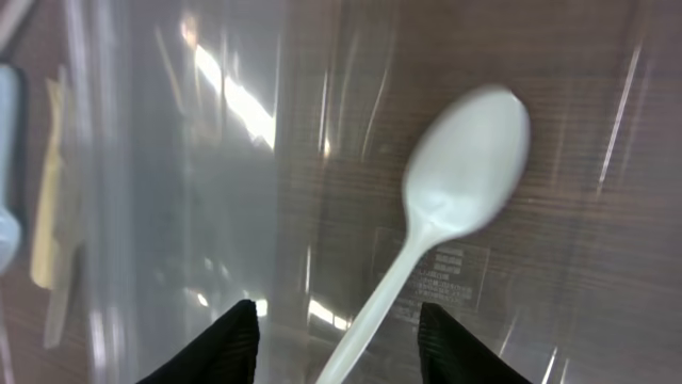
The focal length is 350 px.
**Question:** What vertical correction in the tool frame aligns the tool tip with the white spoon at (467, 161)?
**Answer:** Up: 27 mm

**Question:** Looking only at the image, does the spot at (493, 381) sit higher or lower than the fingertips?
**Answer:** Lower

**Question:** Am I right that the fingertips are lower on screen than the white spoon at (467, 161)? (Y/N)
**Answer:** Y

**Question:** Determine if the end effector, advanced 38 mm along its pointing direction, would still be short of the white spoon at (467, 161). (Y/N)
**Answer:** Y

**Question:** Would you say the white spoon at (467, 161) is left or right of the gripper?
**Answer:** Right

